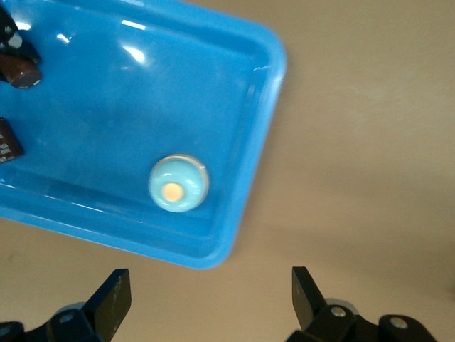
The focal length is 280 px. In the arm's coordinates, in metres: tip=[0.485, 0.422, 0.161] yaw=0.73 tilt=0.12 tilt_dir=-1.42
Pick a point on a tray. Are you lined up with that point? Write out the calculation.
Tray: at (149, 80)
Spot straight below the gripper: (226, 200)
Gap right in the image ≈ -0.081 m
Gap up in the image ≈ 0.128 m
Image right, in the arm's axes = (cos(yaw), sin(yaw)) = (cos(0.73), sin(0.73)) = (0.745, 0.667)
Image up, in the arm's axes = (-sin(yaw), cos(yaw)) = (-0.667, 0.745)
Move = gap right × image right + gap up × image up = -0.081 × (0.745, 0.667) + 0.128 × (-0.667, 0.745) = (-0.146, 0.041) m
Goal = tip + move = (0.485, 0.422) + (-0.146, 0.041) = (0.339, 0.463) m
Length of the move = √((-0.146)² + 0.041²) = 0.152 m
Lined up (within 0.02 m)? 0.152 ≥ 0.02, so no
